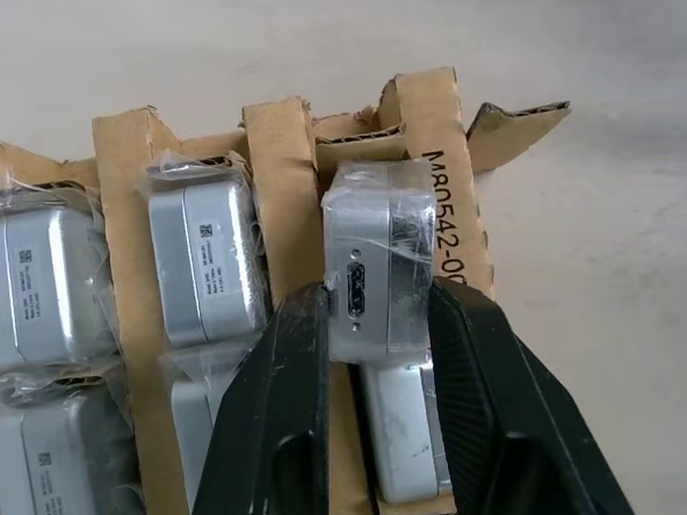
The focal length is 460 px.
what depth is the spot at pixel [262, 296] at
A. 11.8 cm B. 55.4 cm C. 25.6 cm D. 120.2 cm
A
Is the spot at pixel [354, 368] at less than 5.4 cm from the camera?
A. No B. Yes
A
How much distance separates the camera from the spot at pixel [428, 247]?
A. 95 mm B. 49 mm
A
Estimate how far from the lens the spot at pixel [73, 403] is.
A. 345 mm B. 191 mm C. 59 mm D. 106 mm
D
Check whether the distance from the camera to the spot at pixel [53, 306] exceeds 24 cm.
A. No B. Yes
A
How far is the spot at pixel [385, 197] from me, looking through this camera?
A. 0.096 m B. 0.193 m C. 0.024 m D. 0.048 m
A
